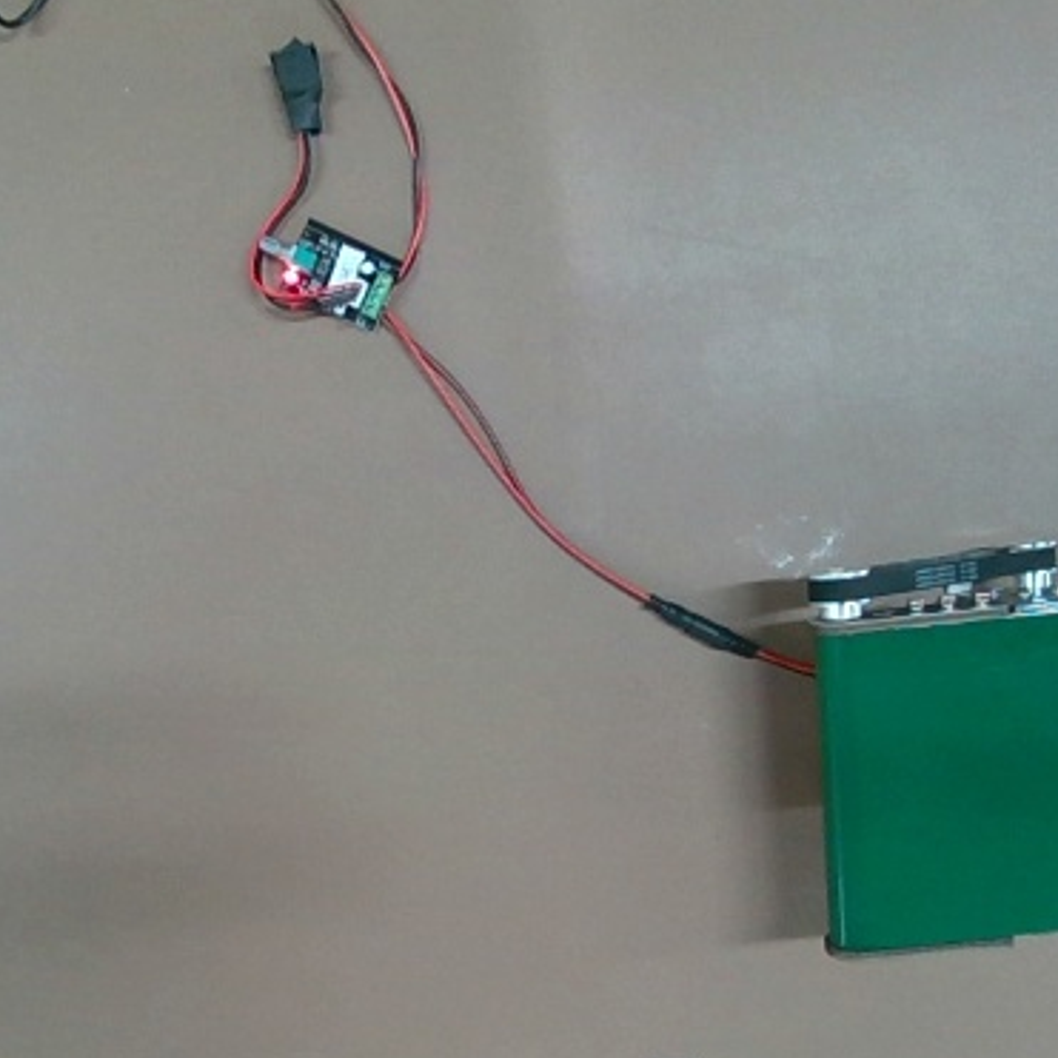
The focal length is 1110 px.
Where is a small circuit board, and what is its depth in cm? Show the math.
Pixel: (335, 260)
Endpoints: (291, 253), (390, 297)
Size in the image = √((390 - 291)² + (297 - 253)²) = 108 px
Real size ≈ 5.1 cm
Depth = focal length × real size / size in the image = 1110 × 5.1 / 108 = 52.4 cm
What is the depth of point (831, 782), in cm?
49.8
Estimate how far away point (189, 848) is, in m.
0.578
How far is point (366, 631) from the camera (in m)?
0.556
